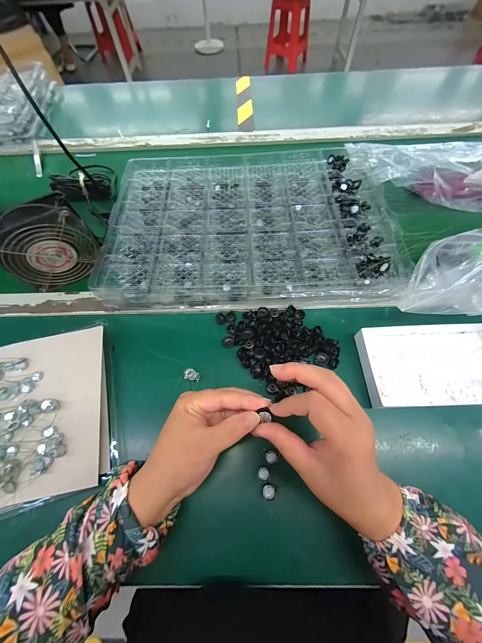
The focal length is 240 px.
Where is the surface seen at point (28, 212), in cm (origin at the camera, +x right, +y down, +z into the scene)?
(-29.4, -15.1, 33.6)

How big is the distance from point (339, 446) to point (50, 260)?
0.44 m

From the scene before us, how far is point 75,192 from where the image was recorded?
1.659 ft

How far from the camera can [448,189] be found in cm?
45.1

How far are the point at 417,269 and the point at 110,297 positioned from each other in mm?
416

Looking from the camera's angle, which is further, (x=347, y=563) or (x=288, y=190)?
(x=288, y=190)

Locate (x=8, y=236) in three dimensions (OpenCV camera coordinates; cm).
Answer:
(-29.9, -11.0, 31.2)

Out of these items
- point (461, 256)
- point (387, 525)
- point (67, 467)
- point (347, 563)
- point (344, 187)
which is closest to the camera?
point (387, 525)

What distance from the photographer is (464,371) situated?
315 millimetres

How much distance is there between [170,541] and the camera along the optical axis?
0.796 ft

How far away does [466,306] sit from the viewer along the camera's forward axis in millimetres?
288

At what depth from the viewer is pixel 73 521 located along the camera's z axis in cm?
20.3

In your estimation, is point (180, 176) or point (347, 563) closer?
point (347, 563)

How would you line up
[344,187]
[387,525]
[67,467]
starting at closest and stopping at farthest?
1. [387,525]
2. [67,467]
3. [344,187]

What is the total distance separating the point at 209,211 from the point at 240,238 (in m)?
0.08

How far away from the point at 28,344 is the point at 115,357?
11.7cm

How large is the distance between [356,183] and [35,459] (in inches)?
23.46

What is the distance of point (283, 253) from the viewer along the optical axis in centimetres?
37.3

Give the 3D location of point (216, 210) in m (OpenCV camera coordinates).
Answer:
(-0.043, -0.191, 0.419)

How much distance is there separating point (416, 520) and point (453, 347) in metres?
0.24

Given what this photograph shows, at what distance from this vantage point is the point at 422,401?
11.76 inches

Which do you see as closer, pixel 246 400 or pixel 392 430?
pixel 246 400

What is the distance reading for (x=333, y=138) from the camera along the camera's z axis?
0.56 meters
